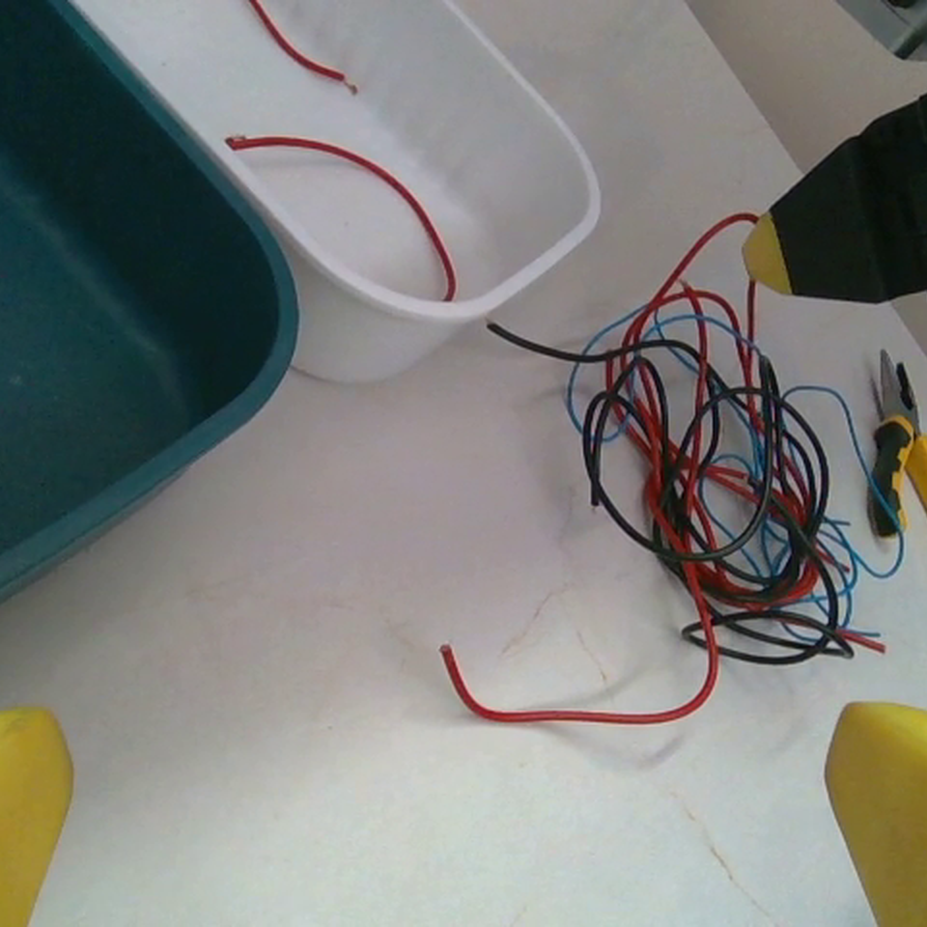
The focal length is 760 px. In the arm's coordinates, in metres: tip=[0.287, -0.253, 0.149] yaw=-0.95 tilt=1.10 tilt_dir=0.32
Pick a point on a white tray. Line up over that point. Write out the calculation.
White tray: pixel (582, 194)
Where the gripper would land: (185, 848)
Error right in the image ≈ 0.101 m
Error up in the image ≈ 0.238 m
Image right, in the arm's axes = (cos(yaw), sin(yaw)) = (cos(-0.95), sin(-0.95)) = (0.582, -0.813)
Image up, in the arm's axes = (-sin(yaw), cos(yaw)) = (0.813, 0.582)
Move = error right * image right + error up * image up = 0.101 * (0.582, -0.813) + 0.238 * (0.813, 0.582) = (0.252, 0.056) m
New position = tip + move = (0.287, -0.253) + (0.252, 0.056) = (0.539, -0.197) m
Length of the move = sqrt(0.252^2 + 0.056^2) = 0.258 m
Already lined up (within 0.02 m)? 0.258 >= 0.02, so no
